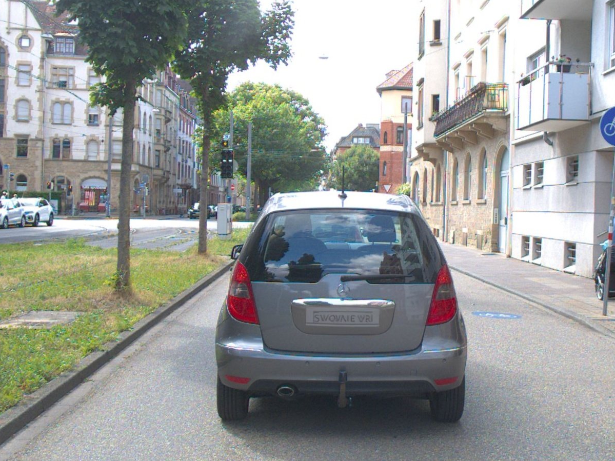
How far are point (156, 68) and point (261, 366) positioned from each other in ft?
23.8

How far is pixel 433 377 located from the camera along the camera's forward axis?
17.7 ft

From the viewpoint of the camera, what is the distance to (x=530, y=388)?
7.15 meters

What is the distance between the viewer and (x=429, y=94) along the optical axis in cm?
4068

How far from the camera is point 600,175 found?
1862 centimetres

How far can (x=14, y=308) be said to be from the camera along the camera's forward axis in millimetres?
11054

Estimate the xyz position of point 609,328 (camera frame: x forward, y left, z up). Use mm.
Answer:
(11247, -4151, -1283)

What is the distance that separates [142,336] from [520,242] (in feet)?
58.2

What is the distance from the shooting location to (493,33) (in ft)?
97.3

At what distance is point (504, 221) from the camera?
94.7ft

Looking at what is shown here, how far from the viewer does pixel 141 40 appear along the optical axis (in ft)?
38.9

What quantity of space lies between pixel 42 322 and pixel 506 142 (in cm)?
2064

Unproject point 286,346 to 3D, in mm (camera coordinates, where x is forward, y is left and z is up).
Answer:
(5448, 136, -721)

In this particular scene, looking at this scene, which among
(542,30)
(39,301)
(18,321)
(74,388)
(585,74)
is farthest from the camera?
(542,30)

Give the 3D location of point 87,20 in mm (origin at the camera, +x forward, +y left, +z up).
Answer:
(11014, 2895, 2645)

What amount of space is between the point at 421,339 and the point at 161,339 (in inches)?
186

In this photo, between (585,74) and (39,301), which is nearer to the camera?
(39,301)

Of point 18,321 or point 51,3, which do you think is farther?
point 51,3

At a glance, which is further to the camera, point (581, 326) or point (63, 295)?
point (63, 295)

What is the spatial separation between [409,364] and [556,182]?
17.5m

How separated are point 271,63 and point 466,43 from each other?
16.3m

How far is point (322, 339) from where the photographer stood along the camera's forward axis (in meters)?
5.46

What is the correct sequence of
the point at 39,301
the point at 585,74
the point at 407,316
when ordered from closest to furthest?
the point at 407,316 → the point at 39,301 → the point at 585,74
